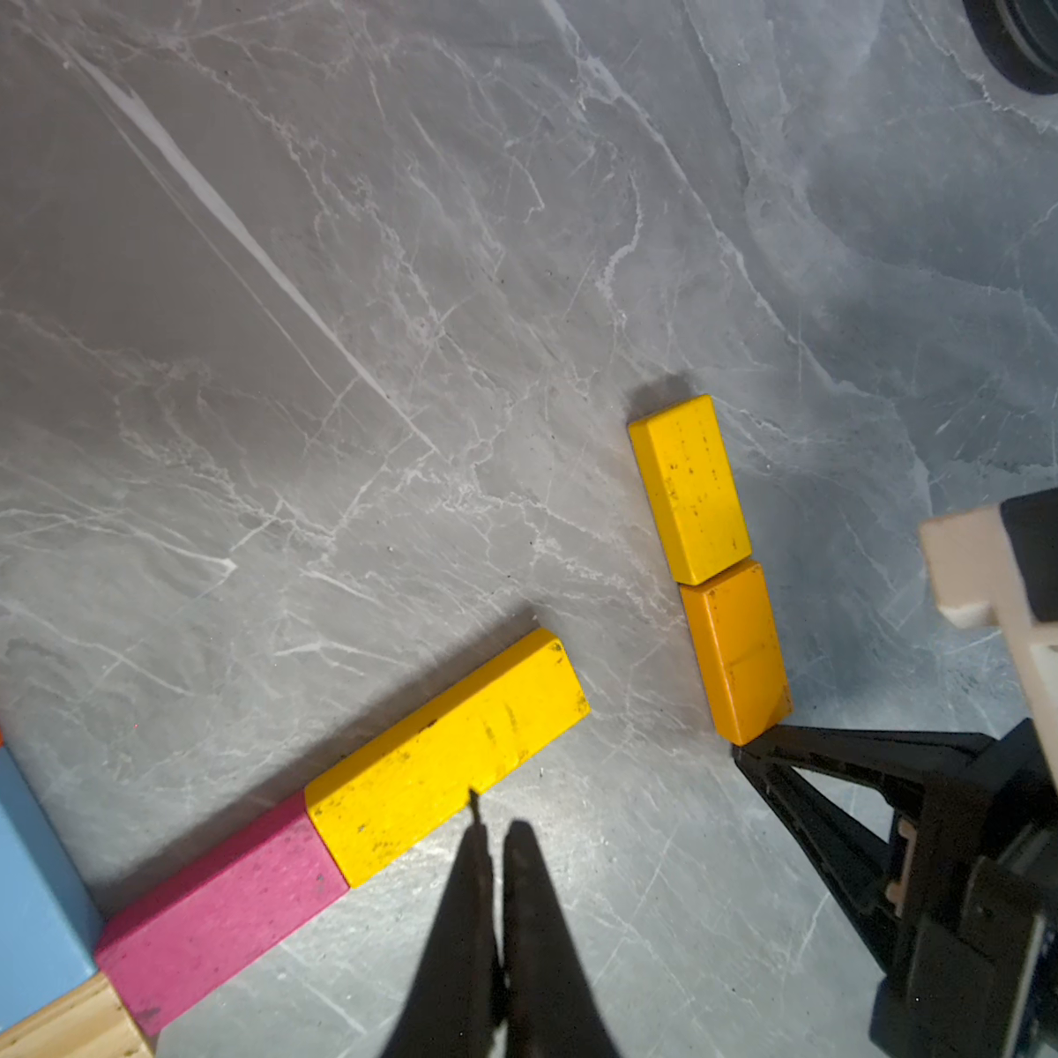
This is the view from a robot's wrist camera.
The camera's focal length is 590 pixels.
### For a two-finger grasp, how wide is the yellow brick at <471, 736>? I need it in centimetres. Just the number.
3.0

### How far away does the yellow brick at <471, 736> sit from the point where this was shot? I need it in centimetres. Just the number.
19.0

